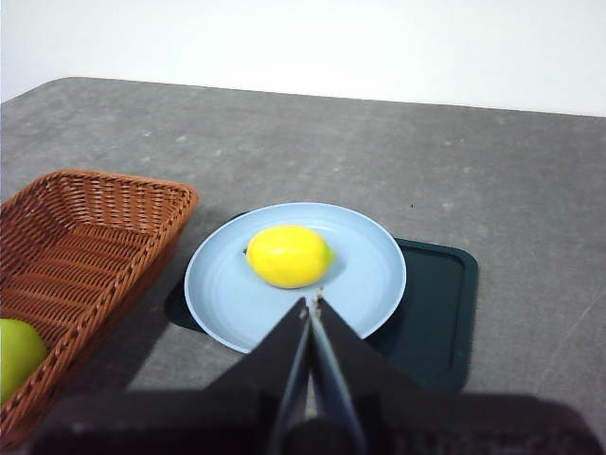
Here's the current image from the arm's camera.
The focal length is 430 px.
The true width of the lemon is 2.6 inches.
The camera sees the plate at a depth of 15.6 inches.
